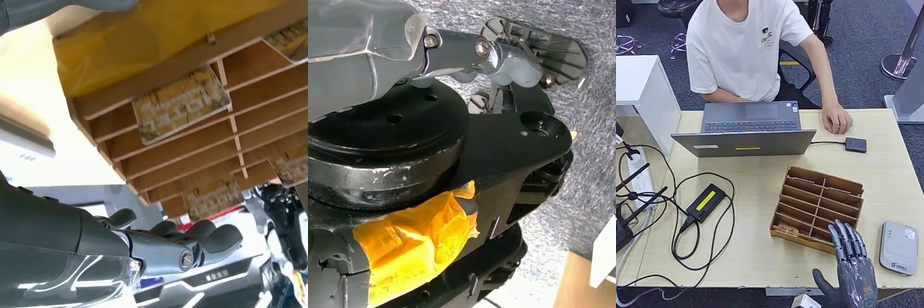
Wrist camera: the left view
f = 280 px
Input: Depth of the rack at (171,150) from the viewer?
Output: about 23.6 centimeters
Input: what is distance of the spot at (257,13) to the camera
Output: about 16.5 centimeters
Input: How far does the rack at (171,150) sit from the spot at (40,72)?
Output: about 12.6 centimeters
